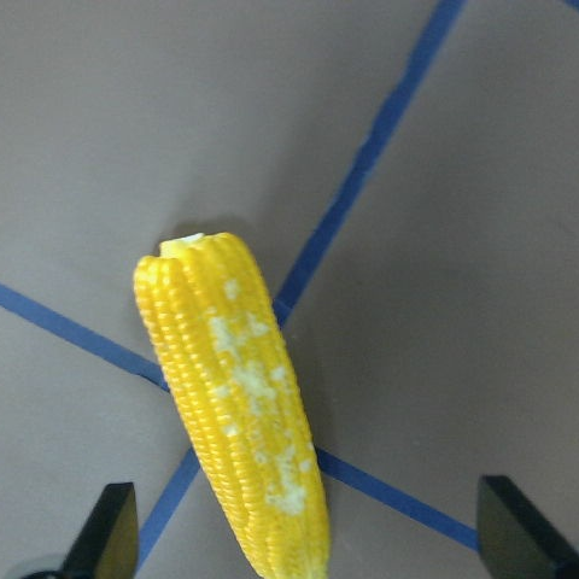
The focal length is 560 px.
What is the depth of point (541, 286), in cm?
27.9
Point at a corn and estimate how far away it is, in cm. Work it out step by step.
Pixel: (200, 294)
Edges: (186, 429), (298, 391)
Span in pixels = sqrt((298 - 186)**2 + (429 - 391)**2) = 118 px
Actual span ~ 5.2 cm
Distance = focal length * actual span / span in pixels = 560 * 5.2 / 118 = 24.7 cm
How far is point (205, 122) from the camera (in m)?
0.253
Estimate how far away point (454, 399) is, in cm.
29.1
